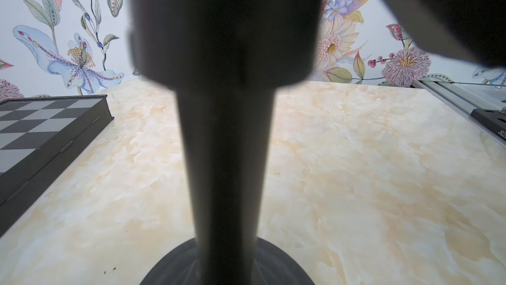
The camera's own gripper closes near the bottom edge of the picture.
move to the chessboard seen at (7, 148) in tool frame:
left: 21.2 centimeters, up: 0.6 centimeters, forward: 11.6 centimeters
